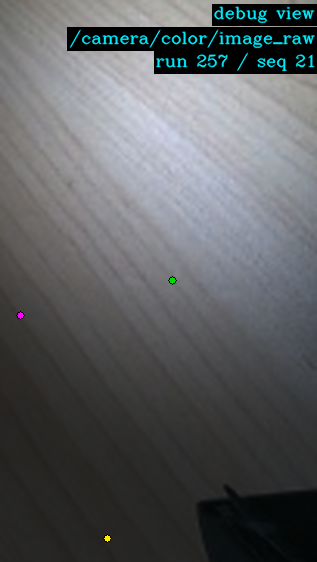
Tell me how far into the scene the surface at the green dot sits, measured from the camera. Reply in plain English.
The picture puts the surface at the green dot at a depth of 16.8 centimeters.

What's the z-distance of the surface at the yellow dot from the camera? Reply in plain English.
The distance from the camera to the surface at the yellow dot comes out to 17.3 centimeters.

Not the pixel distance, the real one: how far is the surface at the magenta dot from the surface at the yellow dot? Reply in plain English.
A string stretched from the surface at the magenta dot to the surface at the yellow dot would measure 6.4 centimeters.

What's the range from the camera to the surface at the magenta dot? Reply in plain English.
Seen from the camera, the surface at the magenta dot lies at a depth of 18.9 centimeters.

